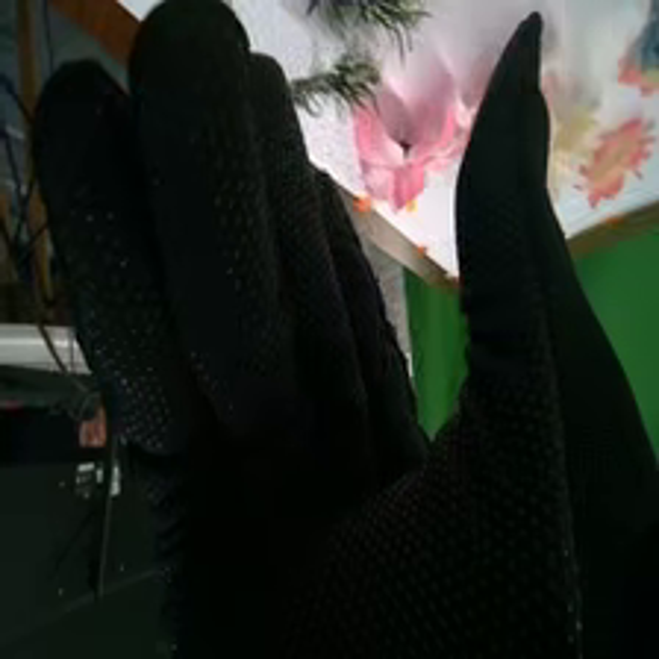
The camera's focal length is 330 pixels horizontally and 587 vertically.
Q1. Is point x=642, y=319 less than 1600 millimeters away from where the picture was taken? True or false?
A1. true

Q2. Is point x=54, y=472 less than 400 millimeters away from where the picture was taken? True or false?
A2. false

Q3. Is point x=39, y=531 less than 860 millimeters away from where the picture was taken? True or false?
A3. true

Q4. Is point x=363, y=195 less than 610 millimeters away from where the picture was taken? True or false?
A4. true

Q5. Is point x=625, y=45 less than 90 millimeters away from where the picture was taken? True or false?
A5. false

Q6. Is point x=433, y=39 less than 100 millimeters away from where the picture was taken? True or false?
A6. false

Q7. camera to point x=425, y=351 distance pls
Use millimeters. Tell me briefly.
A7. That's 1480 millimeters.

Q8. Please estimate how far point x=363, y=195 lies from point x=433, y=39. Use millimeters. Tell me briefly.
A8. I'd say 107 millimeters.

